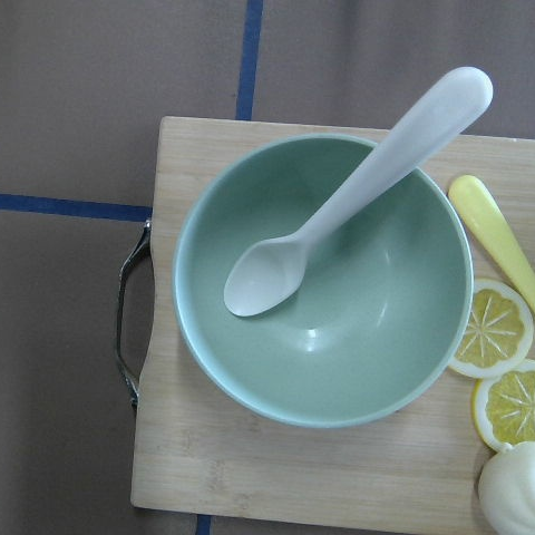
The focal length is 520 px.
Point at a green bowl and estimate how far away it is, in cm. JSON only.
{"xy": [323, 280], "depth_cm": 28.8}
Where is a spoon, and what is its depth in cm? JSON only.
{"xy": [366, 184], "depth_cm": 23.4}
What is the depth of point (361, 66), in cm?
32.2
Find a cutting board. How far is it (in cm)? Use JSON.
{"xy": [289, 468], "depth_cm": 31.1}
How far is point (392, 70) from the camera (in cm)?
32.1
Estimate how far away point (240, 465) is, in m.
0.311
